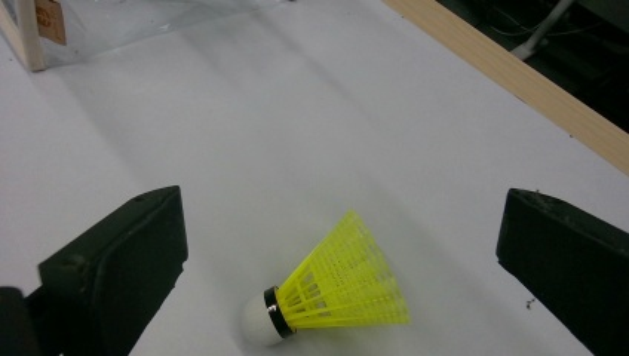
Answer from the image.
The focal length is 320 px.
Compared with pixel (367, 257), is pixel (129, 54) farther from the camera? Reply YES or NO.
YES.
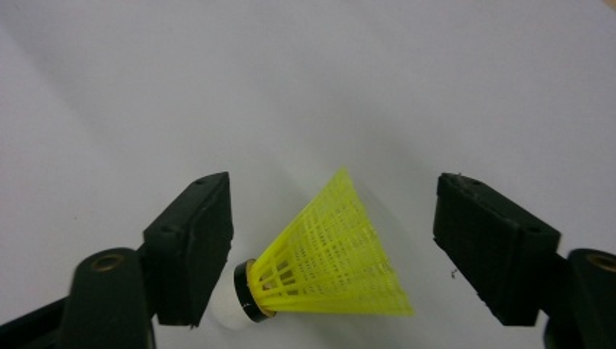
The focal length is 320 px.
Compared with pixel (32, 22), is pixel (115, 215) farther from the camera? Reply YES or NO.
NO.
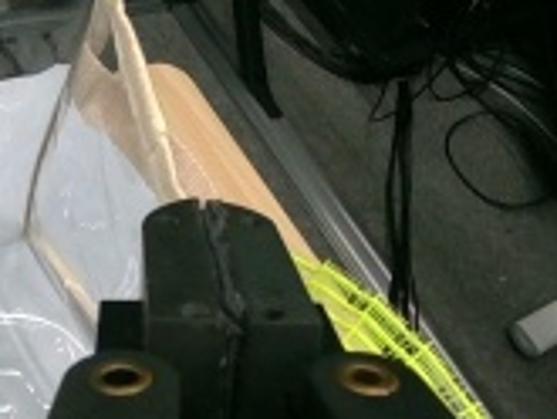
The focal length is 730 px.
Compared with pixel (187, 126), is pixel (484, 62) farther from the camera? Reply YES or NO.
YES.
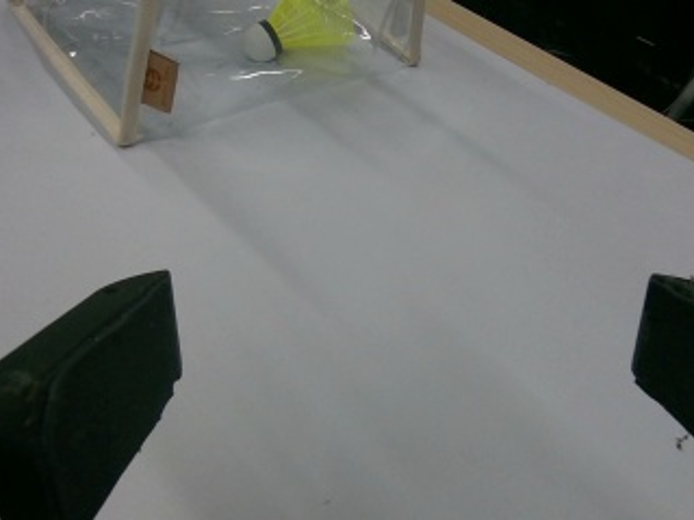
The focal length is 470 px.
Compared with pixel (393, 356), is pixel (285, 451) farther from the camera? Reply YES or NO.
NO.
